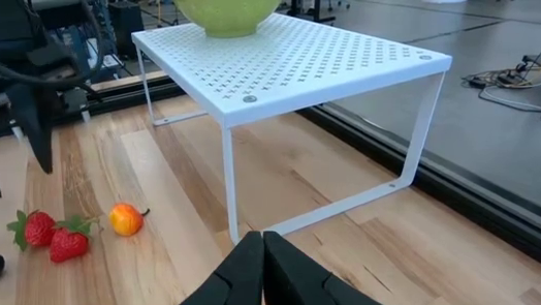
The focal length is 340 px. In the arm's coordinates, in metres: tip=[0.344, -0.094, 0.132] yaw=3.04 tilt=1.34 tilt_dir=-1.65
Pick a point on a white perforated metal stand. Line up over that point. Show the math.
White perforated metal stand: pixel (313, 63)
Going straight down, the gripper lands: below the image
Gap right in the image ≈ 0.060 m
Gap up in the image ≈ 0.230 m
Image right, in the arm's axes = (cos(yaw), sin(yaw)) = (cos(3.04), sin(3.04)) = (-0.995, 0.101)
Image up, in the arm's axes = (-sin(yaw), cos(yaw)) = (-0.101, -0.995)
Move = gap right · image right + gap up · image up = 0.060 · (-0.995, 0.101) + 0.230 · (-0.101, -0.995) = (-0.083, -0.223) m
Target = tip + move = (0.344, -0.094) + (-0.083, -0.223) = (0.261, -0.317) m
Length of the move = √((-0.083)² + (-0.223)²) = 0.238 m
Lined up already (within 0.02 m)? 0.238 ≥ 0.02, so no
